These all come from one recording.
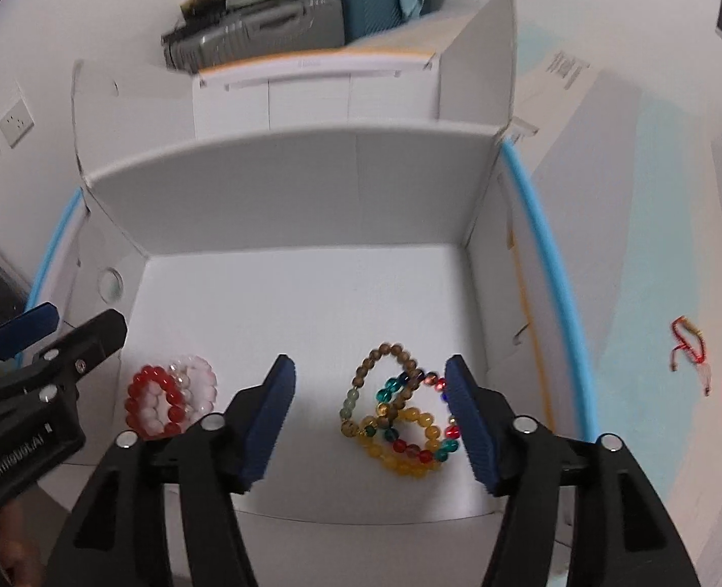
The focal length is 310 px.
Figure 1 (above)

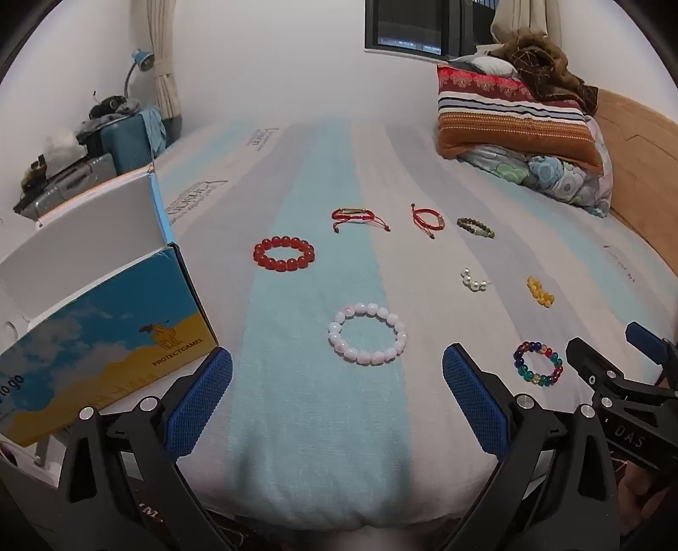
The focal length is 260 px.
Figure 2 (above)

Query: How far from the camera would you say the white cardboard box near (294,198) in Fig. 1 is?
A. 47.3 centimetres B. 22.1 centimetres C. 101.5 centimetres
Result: B. 22.1 centimetres
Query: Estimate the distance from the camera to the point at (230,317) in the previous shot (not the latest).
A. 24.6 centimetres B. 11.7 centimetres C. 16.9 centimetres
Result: A. 24.6 centimetres
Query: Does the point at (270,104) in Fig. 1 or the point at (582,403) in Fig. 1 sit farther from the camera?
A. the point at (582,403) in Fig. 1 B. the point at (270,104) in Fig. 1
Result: B. the point at (270,104) in Fig. 1
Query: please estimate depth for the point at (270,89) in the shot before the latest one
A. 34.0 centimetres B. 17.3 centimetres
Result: A. 34.0 centimetres
